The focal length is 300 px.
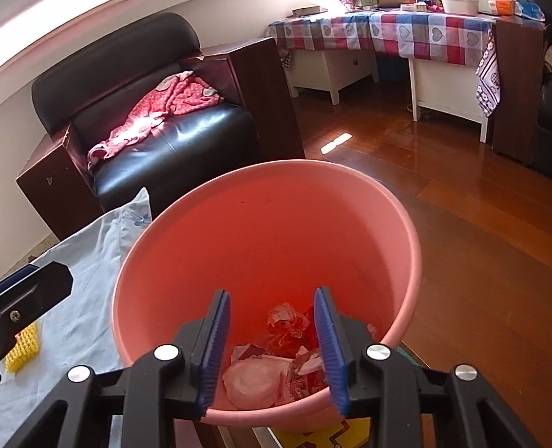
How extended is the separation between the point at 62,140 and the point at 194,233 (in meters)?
0.720

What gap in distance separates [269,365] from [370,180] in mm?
202

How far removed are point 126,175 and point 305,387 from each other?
79.1 centimetres

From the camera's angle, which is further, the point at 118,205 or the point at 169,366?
the point at 118,205

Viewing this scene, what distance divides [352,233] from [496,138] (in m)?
1.068

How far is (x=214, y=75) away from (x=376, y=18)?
74.8 cm

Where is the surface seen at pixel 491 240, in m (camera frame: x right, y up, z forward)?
(0.624, -0.051, 0.704)

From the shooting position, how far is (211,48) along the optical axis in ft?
3.592

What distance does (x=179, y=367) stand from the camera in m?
0.074

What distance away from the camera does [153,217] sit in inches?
34.94

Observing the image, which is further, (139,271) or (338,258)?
(338,258)

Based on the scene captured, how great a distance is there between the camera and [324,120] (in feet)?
4.930

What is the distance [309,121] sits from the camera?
60.65 inches

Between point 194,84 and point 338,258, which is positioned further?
point 194,84

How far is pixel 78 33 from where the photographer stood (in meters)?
0.950

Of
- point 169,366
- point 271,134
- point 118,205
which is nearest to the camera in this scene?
point 169,366

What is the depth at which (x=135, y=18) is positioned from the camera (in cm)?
108.1

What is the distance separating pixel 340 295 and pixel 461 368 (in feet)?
0.937

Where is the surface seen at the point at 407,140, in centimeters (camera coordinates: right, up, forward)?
(57.2, 36.2, 118.2)

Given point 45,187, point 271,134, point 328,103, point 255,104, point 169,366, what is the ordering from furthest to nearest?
point 328,103, point 271,134, point 255,104, point 45,187, point 169,366

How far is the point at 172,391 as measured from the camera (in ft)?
0.216

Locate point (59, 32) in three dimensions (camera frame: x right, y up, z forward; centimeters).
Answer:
(-98.1, 86.8, 88.2)

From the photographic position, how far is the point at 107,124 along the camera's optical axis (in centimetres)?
105.8
